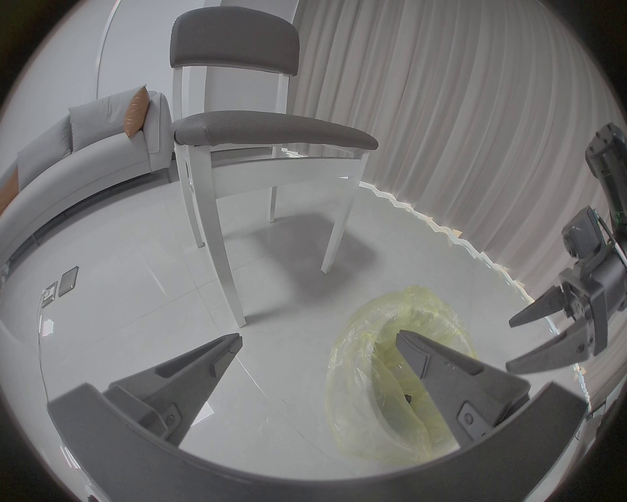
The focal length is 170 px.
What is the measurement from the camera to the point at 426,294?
0.284m

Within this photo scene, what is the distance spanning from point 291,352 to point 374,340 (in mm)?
266

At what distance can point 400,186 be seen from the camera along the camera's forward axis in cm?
126.2

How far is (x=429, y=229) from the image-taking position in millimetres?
1096

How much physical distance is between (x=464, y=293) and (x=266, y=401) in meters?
0.937

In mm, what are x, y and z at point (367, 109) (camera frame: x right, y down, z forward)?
(467, -1243, 1166)

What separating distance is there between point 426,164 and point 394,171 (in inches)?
10.69

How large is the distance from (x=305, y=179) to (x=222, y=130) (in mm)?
169

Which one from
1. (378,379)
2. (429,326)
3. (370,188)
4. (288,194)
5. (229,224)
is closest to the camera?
(378,379)

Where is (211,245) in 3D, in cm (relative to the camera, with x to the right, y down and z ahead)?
(-14.7, -0.9, 21.9)

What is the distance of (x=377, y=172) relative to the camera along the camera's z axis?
1375mm

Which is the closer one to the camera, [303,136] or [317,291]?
[303,136]

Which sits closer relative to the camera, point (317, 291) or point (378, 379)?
point (378, 379)

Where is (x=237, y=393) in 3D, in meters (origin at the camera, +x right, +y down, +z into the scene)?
(-0.169, 0.314, 0.285)

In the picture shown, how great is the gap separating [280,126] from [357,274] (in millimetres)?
558

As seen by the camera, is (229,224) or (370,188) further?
(370,188)

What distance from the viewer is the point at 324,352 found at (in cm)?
40.1

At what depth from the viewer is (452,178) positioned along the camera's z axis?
95.8cm

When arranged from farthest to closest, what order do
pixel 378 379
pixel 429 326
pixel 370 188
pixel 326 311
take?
1. pixel 370 188
2. pixel 326 311
3. pixel 429 326
4. pixel 378 379

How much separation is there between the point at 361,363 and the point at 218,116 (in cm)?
31.9

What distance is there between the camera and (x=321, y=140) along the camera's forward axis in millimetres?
218

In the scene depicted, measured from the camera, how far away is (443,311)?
26.2cm

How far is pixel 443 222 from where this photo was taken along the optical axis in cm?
110.6
